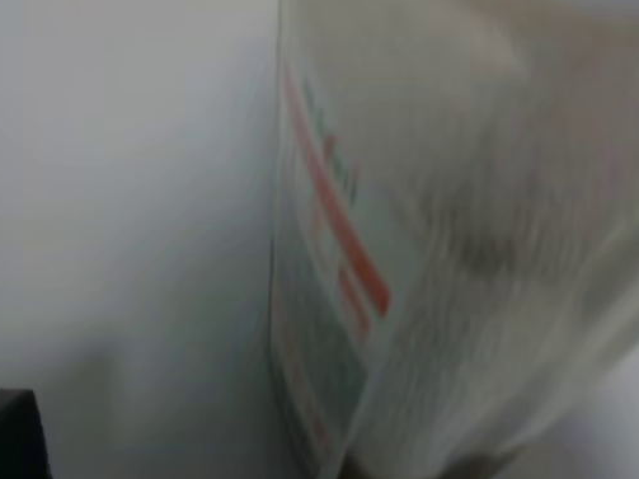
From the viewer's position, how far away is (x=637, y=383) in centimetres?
19.2

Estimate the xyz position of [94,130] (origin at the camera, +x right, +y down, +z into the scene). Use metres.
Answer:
(-0.061, -0.029, 0.214)

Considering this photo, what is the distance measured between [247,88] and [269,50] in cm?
1.8

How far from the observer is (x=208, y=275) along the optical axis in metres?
0.193

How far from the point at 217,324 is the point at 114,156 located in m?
0.057

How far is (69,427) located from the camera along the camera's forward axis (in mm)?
168

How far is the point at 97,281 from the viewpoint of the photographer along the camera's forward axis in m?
0.189

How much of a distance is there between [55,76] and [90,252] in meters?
0.059

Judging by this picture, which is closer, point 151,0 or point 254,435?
point 254,435

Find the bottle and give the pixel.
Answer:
(451,210)

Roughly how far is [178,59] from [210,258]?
2.77 inches

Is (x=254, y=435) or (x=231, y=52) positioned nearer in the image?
(x=254, y=435)

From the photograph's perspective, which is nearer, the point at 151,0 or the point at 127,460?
the point at 127,460

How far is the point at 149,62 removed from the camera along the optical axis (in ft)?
0.756

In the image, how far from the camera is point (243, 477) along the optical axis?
16.8cm

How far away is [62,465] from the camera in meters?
0.164

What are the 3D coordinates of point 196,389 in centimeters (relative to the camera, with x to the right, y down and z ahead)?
(-2.8, 3.4, 17.7)

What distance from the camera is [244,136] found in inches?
8.66
